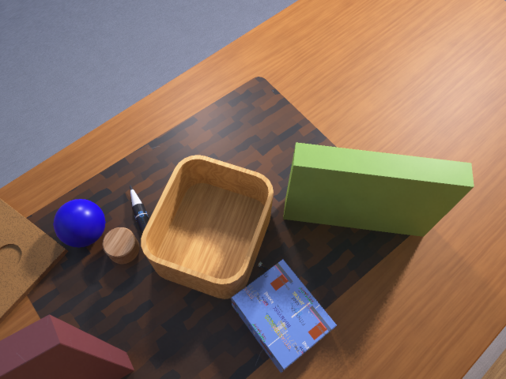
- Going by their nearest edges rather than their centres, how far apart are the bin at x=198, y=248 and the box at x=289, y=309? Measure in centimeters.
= 0.5
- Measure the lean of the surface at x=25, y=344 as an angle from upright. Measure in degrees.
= 90
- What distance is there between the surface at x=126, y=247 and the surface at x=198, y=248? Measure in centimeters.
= 8.3
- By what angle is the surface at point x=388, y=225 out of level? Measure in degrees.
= 90
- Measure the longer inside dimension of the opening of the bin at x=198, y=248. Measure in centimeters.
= 12.7
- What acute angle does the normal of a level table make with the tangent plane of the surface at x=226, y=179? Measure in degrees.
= 0
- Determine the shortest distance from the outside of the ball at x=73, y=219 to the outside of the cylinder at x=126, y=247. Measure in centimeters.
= 0.6
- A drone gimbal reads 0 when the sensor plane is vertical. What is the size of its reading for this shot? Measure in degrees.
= 63
